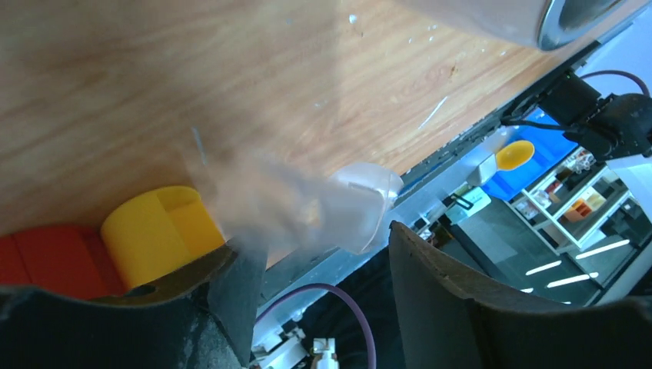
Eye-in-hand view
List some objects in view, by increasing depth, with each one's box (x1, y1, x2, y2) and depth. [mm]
- yellow plastic cup: [101, 186, 225, 289]; 111 mm
- blue plastic bin: [482, 109, 577, 201]; 827 mm
- yellow plastic cup: [496, 140, 535, 171]; 844 mm
- white shelf: [507, 147, 631, 254]; 4004 mm

